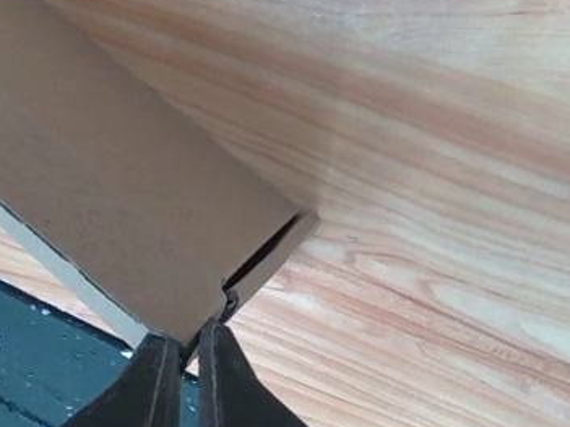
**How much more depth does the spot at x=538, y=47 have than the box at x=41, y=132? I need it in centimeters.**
2.9 cm

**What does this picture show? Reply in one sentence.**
A dark two-fingered gripper is at the edge of a brown cardboard box on a light wood-grain surface, with a dark green, speckled area in the lower left corner.

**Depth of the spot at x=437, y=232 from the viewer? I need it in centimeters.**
21.6 cm

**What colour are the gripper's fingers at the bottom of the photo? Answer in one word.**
Black

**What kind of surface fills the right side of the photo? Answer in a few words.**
Light wood-grain surface

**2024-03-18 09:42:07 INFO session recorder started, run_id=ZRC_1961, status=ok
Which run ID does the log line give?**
ZRC_1961

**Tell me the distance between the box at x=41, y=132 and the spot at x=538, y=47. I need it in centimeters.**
12.6 cm

